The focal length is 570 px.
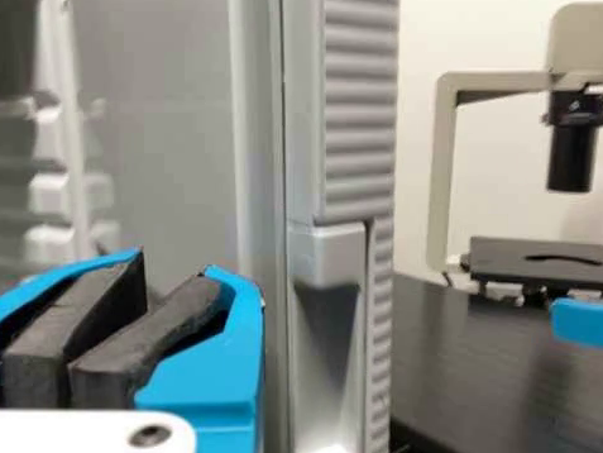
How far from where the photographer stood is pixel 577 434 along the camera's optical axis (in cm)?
33.8

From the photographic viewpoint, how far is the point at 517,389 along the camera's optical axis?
0.393 metres

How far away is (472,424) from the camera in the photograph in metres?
0.348

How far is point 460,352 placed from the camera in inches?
17.82

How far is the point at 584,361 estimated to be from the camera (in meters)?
0.439

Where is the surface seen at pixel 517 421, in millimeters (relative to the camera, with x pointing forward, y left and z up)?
(352, -135, -122)

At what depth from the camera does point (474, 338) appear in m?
0.482

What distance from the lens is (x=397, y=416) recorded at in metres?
0.356

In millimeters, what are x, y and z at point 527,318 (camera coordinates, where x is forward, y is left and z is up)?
(532, -214, -87)

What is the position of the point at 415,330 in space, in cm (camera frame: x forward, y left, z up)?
(49.6, -10.0, -9.2)

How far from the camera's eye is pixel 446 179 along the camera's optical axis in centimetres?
63.4

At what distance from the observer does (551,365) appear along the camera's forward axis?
0.433 meters
